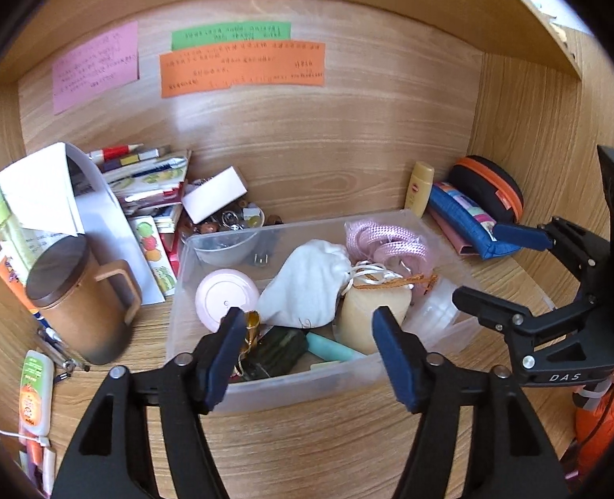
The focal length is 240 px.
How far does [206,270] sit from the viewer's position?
265 millimetres

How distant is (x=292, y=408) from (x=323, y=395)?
29 mm

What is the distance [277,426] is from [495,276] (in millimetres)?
360

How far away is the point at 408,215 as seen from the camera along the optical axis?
0.270m

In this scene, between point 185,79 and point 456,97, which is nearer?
point 185,79

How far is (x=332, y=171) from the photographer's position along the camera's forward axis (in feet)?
1.152

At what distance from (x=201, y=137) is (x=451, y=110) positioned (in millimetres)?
411

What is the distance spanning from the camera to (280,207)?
0.361 metres

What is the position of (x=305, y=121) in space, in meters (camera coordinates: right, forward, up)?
(-0.002, 0.295, 0.171)

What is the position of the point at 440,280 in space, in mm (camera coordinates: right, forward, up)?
(112, 181, -26)

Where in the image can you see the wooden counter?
(310,461)

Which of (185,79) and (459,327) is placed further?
(185,79)

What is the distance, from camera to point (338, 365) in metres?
0.134

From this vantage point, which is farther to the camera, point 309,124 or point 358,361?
point 309,124

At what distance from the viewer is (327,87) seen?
0.271m

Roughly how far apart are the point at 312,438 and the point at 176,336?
0.131 metres

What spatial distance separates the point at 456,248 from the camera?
0.338 metres

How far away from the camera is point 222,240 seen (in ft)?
0.791
